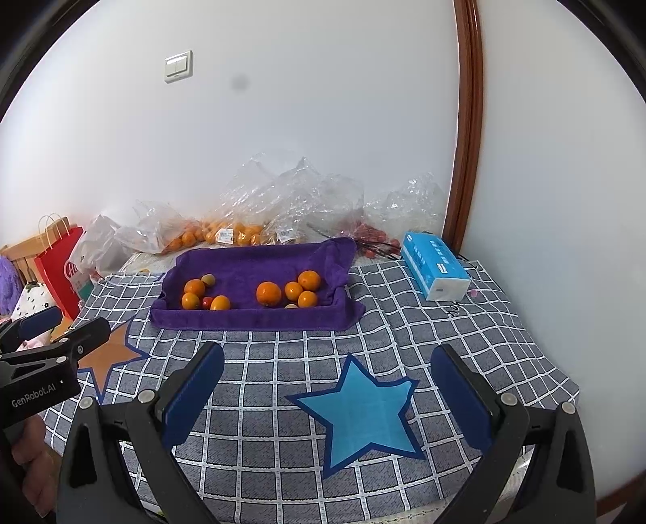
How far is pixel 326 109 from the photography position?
0.53 meters

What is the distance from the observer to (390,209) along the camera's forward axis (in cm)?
60.4

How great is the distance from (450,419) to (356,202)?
428 mm

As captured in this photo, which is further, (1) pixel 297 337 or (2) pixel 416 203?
(2) pixel 416 203

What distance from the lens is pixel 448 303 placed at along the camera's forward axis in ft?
1.40

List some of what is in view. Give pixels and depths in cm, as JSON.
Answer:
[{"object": "tissue box", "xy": [436, 270], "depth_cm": 40.7}]

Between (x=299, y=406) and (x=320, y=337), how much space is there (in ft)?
0.40

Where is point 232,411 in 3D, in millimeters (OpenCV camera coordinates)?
(-115, 167, 253)

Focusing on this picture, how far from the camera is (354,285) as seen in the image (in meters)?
0.46

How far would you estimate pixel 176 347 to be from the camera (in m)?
0.32

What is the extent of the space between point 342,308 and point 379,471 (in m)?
0.24

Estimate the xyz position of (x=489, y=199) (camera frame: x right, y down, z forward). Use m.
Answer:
(0.425, -0.197, 0.534)

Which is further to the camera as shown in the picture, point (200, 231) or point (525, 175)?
point (200, 231)

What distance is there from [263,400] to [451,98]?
2.663 ft

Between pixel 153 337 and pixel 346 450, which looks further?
pixel 153 337

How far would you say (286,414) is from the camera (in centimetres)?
25.6

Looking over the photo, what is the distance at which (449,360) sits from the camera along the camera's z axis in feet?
0.29

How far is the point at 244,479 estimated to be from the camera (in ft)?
0.61
